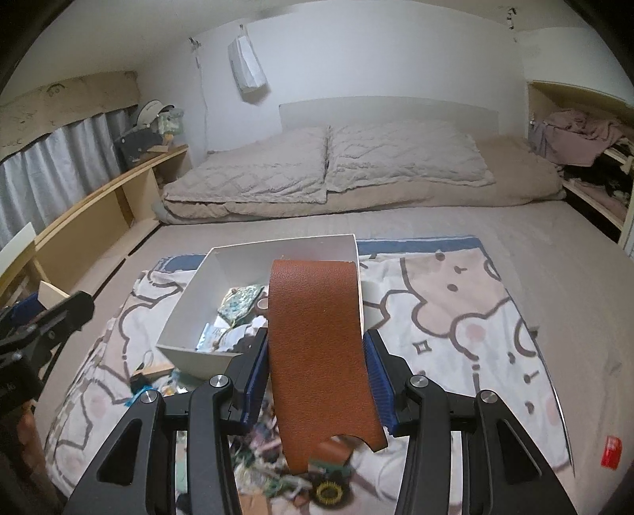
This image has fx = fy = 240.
In this image, which is closer: the spot at (454, 461) or the spot at (358, 392)? -> The spot at (358, 392).
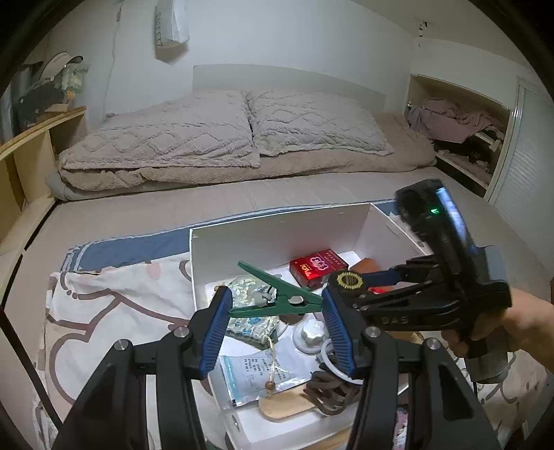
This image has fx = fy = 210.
In this image, which is closer: the spot at (296, 225) or the spot at (230, 110)? -> The spot at (296, 225).
